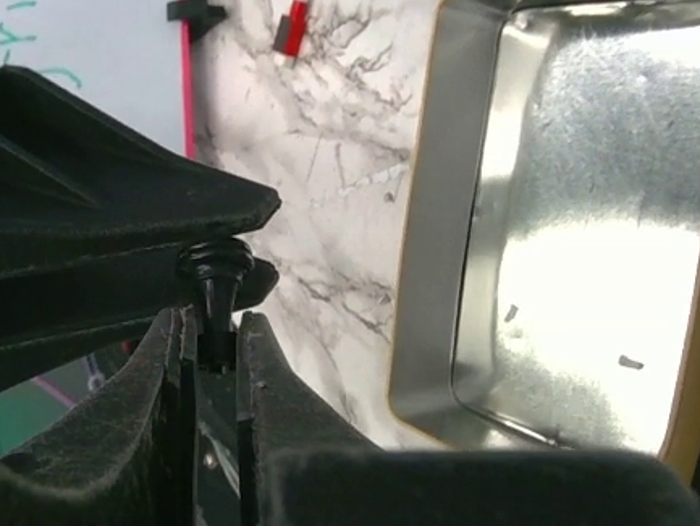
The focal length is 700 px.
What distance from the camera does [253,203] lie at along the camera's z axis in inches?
6.08

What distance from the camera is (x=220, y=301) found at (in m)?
0.148

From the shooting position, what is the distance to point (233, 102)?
0.487m

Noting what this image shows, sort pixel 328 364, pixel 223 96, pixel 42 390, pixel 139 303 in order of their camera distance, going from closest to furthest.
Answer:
pixel 139 303 → pixel 328 364 → pixel 223 96 → pixel 42 390

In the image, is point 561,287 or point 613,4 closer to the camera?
point 613,4

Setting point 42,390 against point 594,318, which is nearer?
point 594,318

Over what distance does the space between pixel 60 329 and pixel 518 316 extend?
23.0 cm

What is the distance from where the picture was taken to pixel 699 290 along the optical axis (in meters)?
0.235

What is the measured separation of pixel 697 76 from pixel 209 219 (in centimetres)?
21.3

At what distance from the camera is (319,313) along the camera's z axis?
43.1 cm

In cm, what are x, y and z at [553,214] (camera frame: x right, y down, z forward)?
(8.7, -2.1, 32.0)

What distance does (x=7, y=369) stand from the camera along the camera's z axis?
0.491ft

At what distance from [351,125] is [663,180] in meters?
0.174

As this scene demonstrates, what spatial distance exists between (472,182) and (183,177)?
205 mm

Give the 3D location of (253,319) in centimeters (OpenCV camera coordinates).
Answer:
(-1.9, 1.1, 13.4)

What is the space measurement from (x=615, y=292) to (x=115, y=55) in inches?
14.29

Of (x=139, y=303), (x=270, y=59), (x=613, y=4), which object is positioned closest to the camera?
(x=139, y=303)

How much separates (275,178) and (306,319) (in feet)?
0.308

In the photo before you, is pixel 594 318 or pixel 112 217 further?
pixel 594 318

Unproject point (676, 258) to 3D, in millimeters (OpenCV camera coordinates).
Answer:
(122, -2, 286)

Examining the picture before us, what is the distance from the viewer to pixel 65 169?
6.14 inches

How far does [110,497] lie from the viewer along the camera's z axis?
0.172 ft

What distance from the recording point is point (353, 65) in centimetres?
40.4
